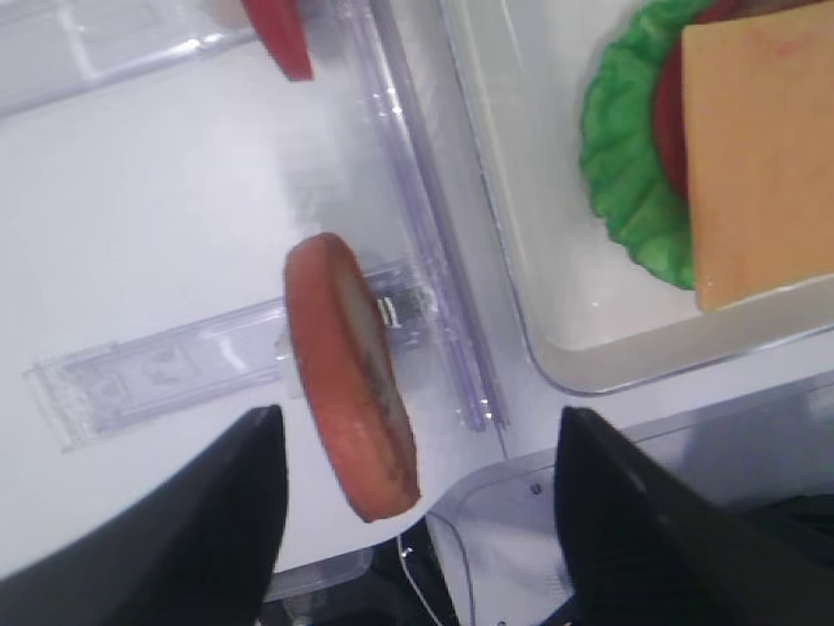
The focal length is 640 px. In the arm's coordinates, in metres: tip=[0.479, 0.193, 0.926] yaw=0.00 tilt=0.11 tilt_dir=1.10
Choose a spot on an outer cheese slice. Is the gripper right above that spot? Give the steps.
Outer cheese slice: pixel (757, 72)
Going straight down, the gripper lands at: (399, 256)
Gap right in the picture ≈ 0.109 m
Gap up in the picture ≈ 0.068 m
Picture right, in the arm's axes = (cos(yaw), sin(yaw)) = (cos(0.00), sin(0.00)) = (1.000, 0.000)
Picture up, in the arm's axes = (-sin(yaw), cos(yaw)) = (0.000, 1.000)
Move = gap right * picture right + gap up * picture up = 0.109 * (1.000, 0.000) + 0.068 * (0.000, 1.000) = (0.109, 0.068) m
Goal = tip + move = (0.479, 0.193) + (0.109, 0.068) = (0.588, 0.261) m
Distance to move = sqrt(0.109^2 + 0.068^2) = 0.128 m
Lined up (within 0.02 m)? 0.128 >= 0.02, so no
